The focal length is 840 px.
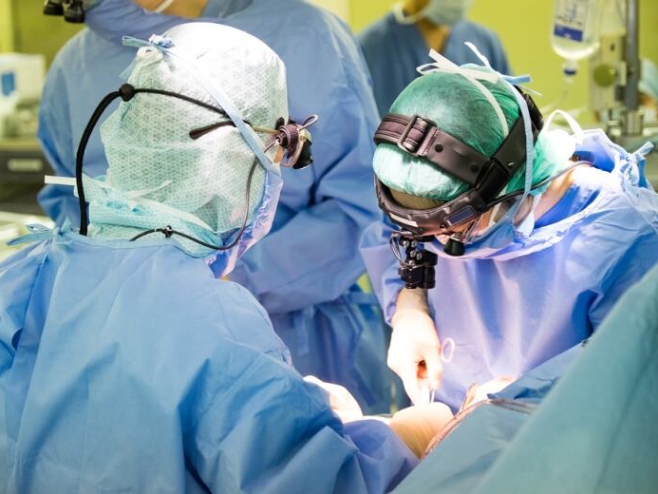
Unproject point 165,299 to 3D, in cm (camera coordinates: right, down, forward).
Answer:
(-22, 7, 112)

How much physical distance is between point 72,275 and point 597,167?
0.98 m

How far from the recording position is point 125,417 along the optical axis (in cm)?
105

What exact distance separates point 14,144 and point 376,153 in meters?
3.00

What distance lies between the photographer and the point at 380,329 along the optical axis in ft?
6.97

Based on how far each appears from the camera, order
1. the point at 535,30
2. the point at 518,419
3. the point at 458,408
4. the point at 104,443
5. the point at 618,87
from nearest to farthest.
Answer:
the point at 518,419 < the point at 104,443 < the point at 458,408 < the point at 618,87 < the point at 535,30

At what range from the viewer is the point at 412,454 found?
1227mm

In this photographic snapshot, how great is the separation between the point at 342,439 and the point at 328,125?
0.92m

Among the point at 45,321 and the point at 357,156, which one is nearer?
the point at 45,321

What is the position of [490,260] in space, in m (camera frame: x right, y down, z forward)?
(0.31, 0.03, 1.60)

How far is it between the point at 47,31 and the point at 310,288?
3.78 metres

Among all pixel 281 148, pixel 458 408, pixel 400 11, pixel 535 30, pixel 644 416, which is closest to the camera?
pixel 644 416

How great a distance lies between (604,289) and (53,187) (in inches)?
54.4

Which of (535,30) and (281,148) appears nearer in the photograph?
(281,148)

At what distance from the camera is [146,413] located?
3.44 ft

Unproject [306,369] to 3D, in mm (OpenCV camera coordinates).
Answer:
(-54, 287, 1979)

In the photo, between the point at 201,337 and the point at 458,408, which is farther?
the point at 458,408

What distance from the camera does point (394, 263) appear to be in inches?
70.2

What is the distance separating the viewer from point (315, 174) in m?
1.91

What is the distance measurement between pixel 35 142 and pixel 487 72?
9.83 ft

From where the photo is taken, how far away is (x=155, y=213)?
4.05ft

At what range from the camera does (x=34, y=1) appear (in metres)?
5.03

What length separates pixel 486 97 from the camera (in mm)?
1353
